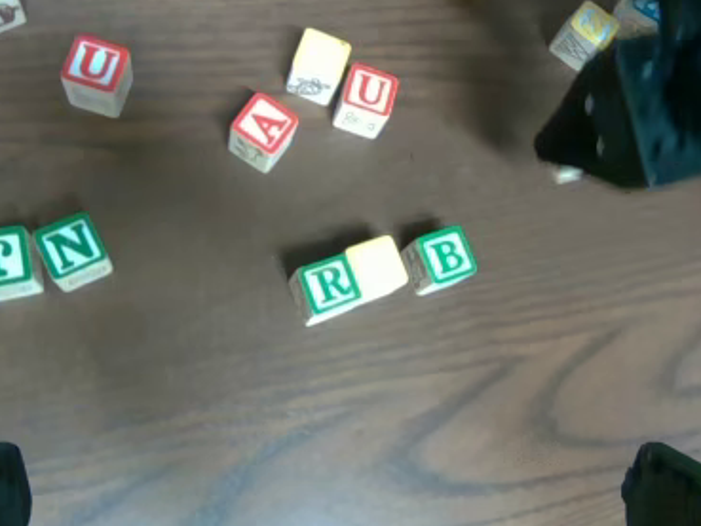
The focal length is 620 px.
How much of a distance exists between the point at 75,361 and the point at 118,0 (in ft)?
0.746

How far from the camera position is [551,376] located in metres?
0.395

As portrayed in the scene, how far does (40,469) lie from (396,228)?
242 mm

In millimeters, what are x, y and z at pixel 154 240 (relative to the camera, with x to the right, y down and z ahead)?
(-113, -13, 352)

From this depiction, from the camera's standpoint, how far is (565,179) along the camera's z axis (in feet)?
1.393

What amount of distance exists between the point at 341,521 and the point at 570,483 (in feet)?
0.475

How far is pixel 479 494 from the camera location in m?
0.364

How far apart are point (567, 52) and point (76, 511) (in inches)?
17.03

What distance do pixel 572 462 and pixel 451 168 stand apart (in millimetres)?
200

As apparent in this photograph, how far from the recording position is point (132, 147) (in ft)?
1.188

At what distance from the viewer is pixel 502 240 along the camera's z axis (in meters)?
0.410

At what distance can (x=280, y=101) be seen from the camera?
15.54 inches

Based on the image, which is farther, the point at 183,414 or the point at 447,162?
the point at 447,162

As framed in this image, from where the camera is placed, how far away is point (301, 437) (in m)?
0.346

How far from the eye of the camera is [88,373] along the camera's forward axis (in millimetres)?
325

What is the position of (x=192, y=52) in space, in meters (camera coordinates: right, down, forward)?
(-0.101, -0.134, 0.388)

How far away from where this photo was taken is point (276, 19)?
0.409 metres

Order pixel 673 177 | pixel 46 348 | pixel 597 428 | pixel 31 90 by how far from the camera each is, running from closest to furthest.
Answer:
pixel 673 177
pixel 46 348
pixel 31 90
pixel 597 428

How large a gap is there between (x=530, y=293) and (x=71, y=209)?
0.942 ft

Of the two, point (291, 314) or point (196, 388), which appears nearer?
point (196, 388)

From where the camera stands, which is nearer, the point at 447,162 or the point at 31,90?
the point at 31,90

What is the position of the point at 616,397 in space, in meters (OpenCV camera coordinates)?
(0.170, 0.086, 0.403)

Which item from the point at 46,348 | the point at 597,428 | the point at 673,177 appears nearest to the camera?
the point at 673,177
